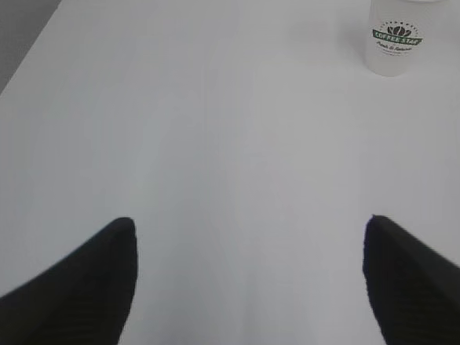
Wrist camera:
[request] how far the paper cup near 404,19 from gripper fingers
(A) 184 millimeters
(B) 84 millimeters
(C) 401 millimeters
[reply] (C) 401 millimeters
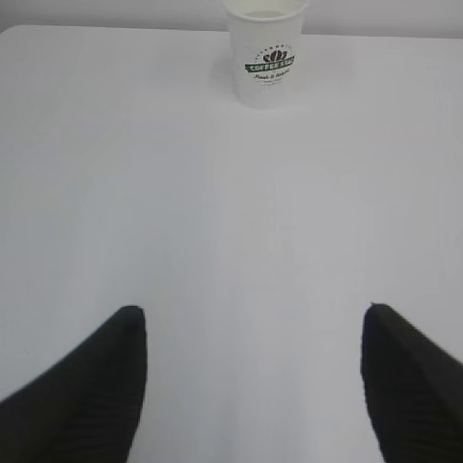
[request] how far the cup near 267,49 from gripper fingers
(A) 254 millimeters
(B) 402 millimeters
[reply] (B) 402 millimeters
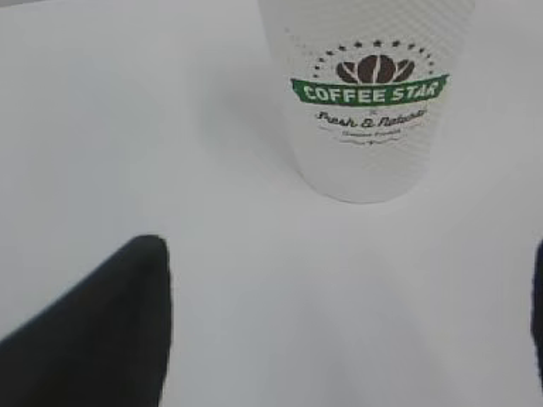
[request] how far the cup from gripper fingers
(A) 118 millimeters
(B) 57 millimeters
[reply] (A) 118 millimeters
